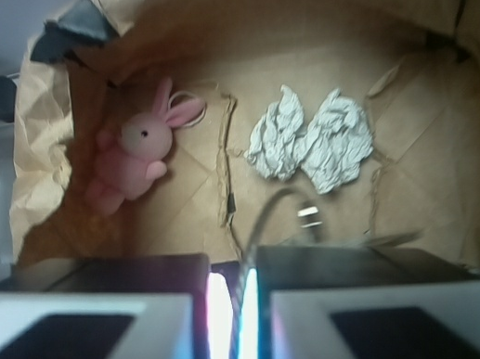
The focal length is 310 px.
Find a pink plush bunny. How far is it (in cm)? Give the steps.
Position in the image: (129, 162)
Endpoints: (85, 196), (187, 101)
Size in the image = √((187 − 85)² + (196 − 101)²) = 139 px
Actual size ≈ 9.9 cm
Distance from the camera = focal length × actual size ÷ size in the image = 310 × 9.9 ÷ 139 = 22.1 cm
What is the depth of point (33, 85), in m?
0.13
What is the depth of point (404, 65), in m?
0.20
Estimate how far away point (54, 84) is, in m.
0.13
